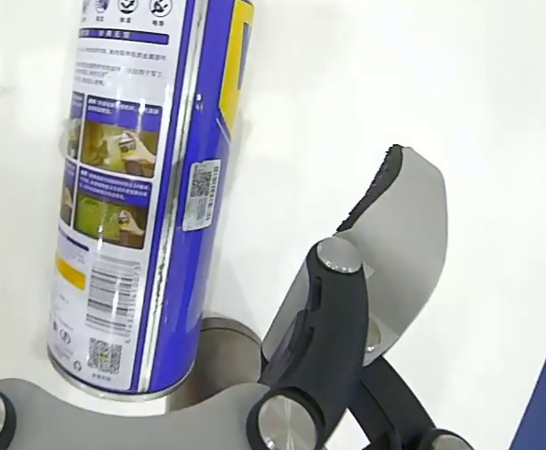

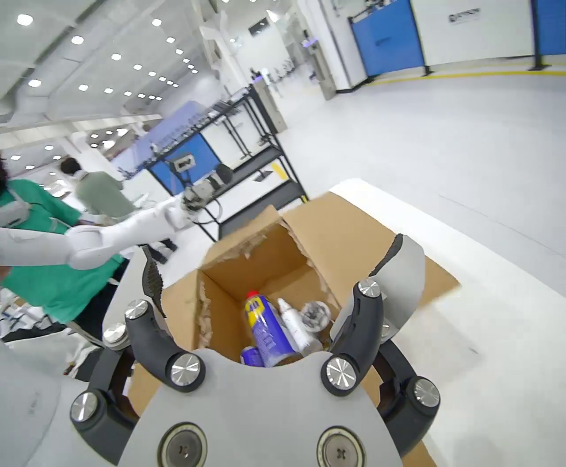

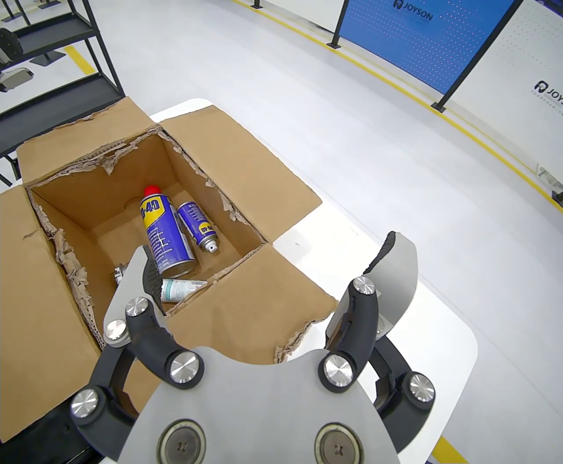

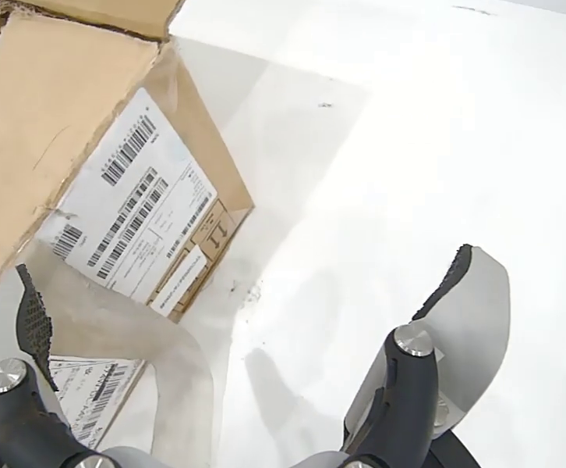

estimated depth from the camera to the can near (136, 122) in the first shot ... 5.0in
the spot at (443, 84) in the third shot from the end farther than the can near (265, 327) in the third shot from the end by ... 71.8in
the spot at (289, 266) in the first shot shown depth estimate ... 9.0in
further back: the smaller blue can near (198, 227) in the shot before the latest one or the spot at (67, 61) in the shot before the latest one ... the spot at (67, 61) in the shot before the latest one
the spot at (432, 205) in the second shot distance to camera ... 49.1in
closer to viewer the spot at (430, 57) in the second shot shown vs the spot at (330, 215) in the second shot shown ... the spot at (330, 215) in the second shot shown
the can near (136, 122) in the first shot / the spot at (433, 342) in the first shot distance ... 7.7in
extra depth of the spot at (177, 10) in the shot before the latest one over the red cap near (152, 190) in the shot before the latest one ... 78.2in
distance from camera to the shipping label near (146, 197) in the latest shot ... 7.4in
